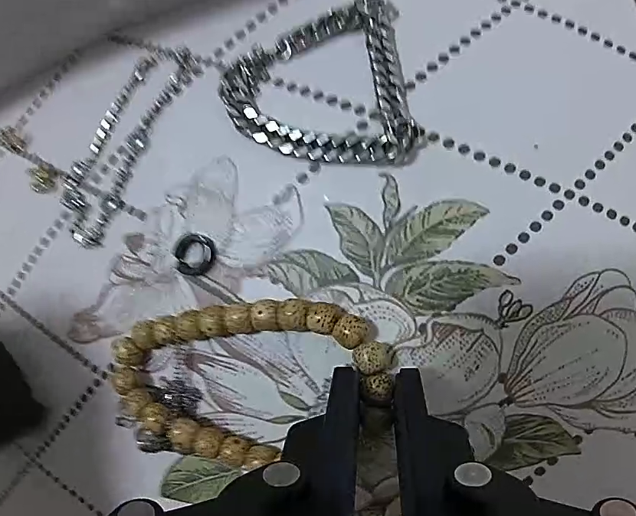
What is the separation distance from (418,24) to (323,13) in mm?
32

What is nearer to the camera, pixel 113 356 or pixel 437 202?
pixel 437 202

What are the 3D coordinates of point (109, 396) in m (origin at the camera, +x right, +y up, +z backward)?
(-0.075, -0.048, -0.152)

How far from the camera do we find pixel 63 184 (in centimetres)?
16.4

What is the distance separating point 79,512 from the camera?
0.153 meters

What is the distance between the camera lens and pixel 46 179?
16.6 cm

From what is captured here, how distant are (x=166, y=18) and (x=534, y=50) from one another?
5.25 inches

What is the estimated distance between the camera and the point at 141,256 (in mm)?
152

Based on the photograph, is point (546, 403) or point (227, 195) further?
point (227, 195)

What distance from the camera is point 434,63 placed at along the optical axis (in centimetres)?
13.5

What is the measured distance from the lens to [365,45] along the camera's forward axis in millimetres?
141

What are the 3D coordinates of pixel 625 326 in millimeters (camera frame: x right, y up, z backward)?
(89, -20, -116)

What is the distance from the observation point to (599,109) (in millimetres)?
123

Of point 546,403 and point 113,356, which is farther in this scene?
point 113,356

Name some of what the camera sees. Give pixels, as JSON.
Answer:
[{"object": "tan bead bracelet", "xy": [241, 322]}]

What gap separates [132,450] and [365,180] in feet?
0.398

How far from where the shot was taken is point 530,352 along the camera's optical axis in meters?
0.123

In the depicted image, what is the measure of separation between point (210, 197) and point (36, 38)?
0.379ft
